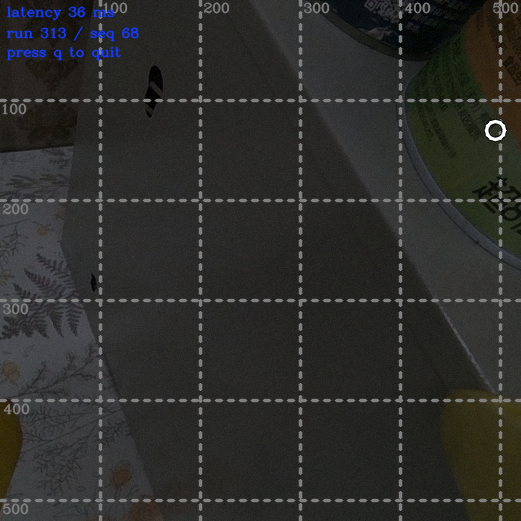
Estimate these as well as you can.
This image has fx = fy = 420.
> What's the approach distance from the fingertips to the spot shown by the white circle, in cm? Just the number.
2.6
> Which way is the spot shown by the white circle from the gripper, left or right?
right
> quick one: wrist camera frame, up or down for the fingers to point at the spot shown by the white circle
up
